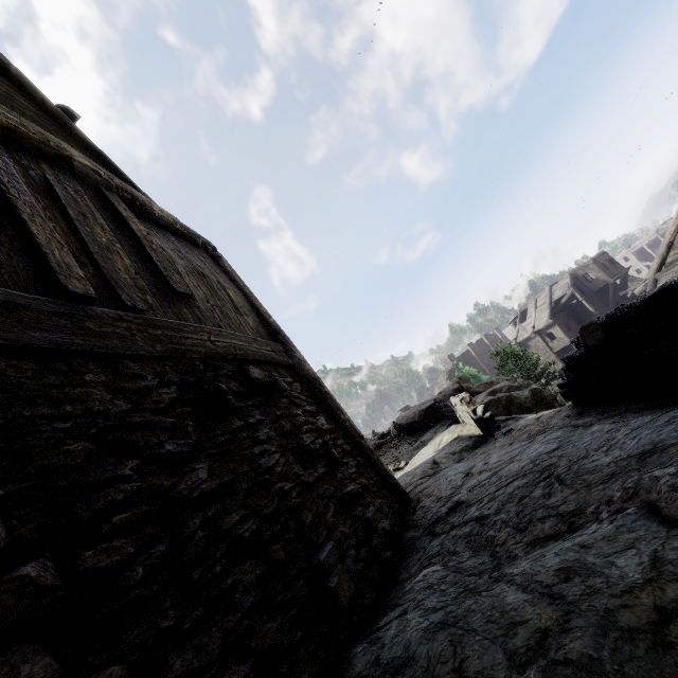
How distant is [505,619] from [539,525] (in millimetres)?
1018

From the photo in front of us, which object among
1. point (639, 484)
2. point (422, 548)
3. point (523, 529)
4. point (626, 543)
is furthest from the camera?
point (422, 548)

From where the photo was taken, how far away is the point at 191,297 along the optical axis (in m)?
3.61

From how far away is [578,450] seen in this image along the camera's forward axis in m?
2.93

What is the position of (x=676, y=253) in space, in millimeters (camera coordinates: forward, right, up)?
(16641, 16563, 4186)

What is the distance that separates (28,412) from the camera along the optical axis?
1536 millimetres

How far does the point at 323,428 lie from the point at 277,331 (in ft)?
5.89

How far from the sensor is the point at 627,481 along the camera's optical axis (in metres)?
2.00

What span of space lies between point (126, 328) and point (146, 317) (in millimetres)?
319

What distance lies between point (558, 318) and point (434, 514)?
1537 inches

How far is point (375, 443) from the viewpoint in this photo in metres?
15.2

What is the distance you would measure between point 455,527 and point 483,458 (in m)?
1.74

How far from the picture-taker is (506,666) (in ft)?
4.21

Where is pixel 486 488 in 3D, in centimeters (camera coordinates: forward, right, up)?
(349, 152, -154)

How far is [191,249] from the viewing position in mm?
5000

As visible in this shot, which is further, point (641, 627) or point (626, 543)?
point (626, 543)

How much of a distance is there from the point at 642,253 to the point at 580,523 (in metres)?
77.9

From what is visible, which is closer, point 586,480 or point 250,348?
point 586,480

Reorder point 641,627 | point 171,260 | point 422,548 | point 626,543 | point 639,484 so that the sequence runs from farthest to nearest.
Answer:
point 171,260
point 422,548
point 639,484
point 626,543
point 641,627

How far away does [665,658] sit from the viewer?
110 cm

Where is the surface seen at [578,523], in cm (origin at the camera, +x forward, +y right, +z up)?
(209, 148, -114)

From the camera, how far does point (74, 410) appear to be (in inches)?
68.2

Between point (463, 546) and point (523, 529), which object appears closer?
point (523, 529)
